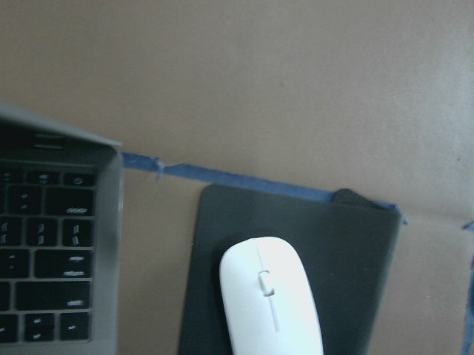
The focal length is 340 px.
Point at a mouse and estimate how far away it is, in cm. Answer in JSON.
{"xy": [265, 288], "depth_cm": 21.8}
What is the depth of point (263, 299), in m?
0.217
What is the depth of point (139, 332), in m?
0.221
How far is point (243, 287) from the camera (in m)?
0.220
